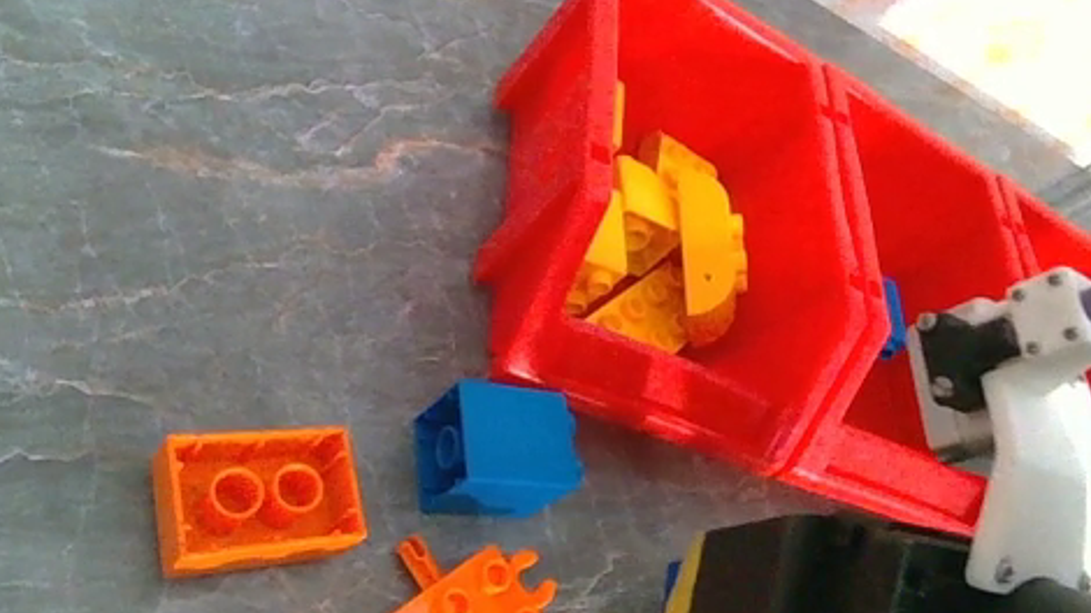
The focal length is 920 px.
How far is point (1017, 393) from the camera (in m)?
0.217
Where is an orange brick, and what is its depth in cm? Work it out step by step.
Position in the image: (244, 498)
Edges: (156, 509), (356, 481)
Size in pixels = √((356 - 156)² + (509 - 481)²) = 202 px
True size ≈ 5.0 cm
Distance = focal length × true size / size in pixels = 920 × 5.0 / 202 = 22.8 cm
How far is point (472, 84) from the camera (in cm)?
38.3
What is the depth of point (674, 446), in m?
0.353
